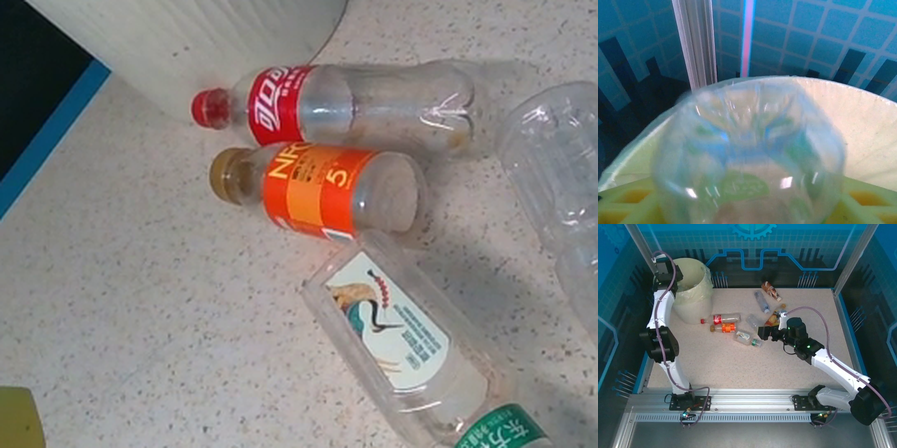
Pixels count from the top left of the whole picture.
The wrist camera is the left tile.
TCP to the orange-label bottle at (x=322, y=190) along tool axis: 254 millimetres.
L/R of the orange-label bottle at (x=322, y=190) w.r.t. gripper: Left.
the red-label bottle at (x=346, y=104) lateral offset from jaws: 4 millimetres to the left.
TCP approach distance the red-label bottle at (x=346, y=104): 318 millimetres.
